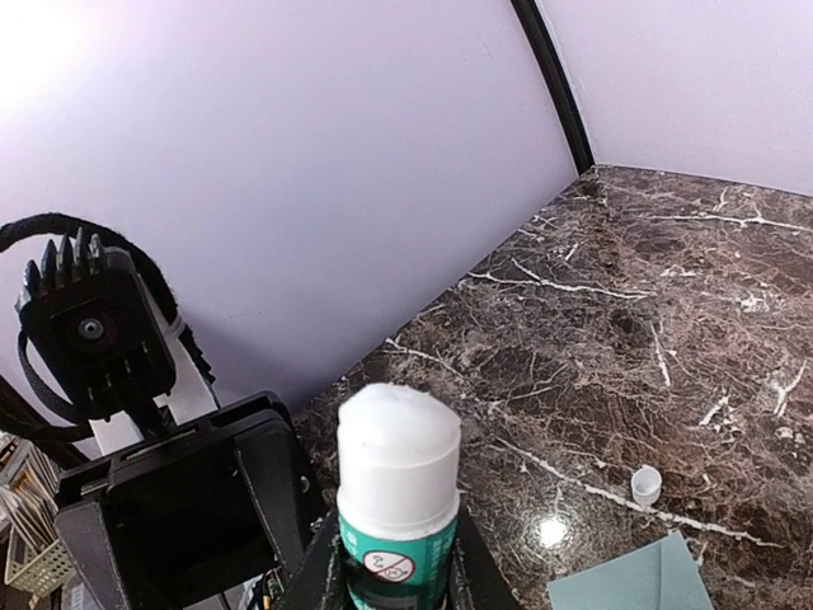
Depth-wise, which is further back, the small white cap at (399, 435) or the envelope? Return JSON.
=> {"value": "envelope"}
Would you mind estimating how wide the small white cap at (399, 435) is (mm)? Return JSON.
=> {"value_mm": 20}
